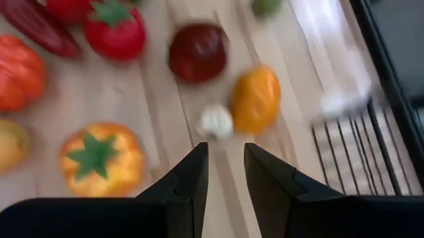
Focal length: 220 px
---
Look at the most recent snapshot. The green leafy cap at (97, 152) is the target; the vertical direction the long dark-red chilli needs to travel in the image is down.
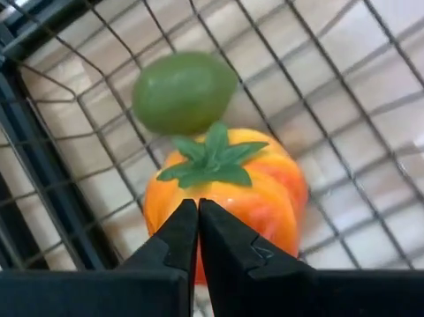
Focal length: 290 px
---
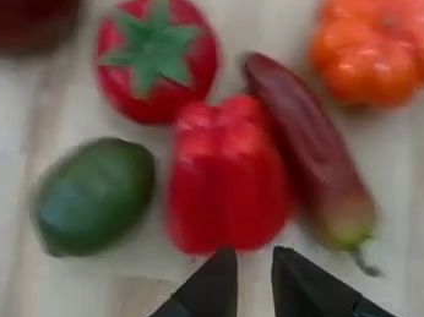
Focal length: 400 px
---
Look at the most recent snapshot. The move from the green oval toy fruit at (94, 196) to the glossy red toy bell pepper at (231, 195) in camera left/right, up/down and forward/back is 66 millimeters right, 1 millimeter up and 16 millimeters back.
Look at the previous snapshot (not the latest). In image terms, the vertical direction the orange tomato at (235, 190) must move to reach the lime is up.
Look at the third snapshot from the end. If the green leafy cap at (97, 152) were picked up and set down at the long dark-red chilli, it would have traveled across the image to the left.
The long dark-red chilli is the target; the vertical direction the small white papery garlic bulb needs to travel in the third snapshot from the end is up.
